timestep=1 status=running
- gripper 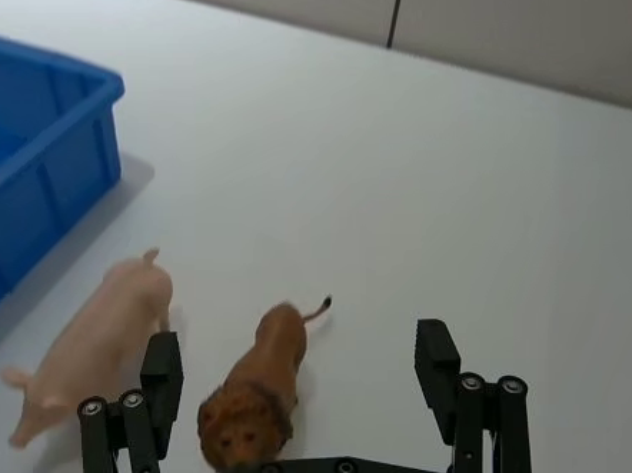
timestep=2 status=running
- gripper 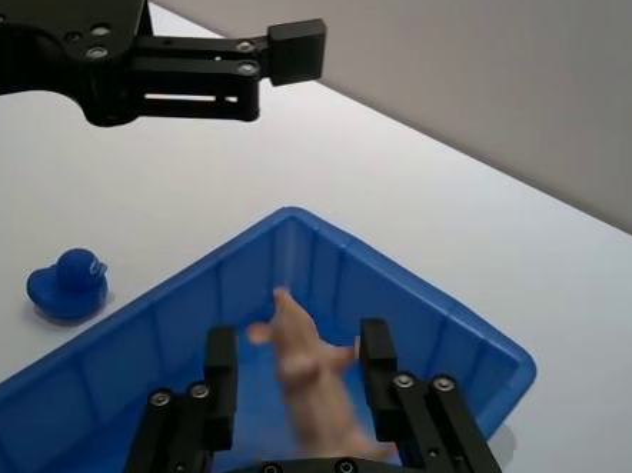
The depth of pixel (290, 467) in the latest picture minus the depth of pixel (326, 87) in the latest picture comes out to -53.9cm.
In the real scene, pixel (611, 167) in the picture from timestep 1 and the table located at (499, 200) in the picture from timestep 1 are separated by 10.3cm, point to point.
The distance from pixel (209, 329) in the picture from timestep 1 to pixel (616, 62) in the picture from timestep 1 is 39.5cm.
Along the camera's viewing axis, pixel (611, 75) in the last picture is 45.2cm out.
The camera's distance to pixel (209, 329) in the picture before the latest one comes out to 29.5cm.
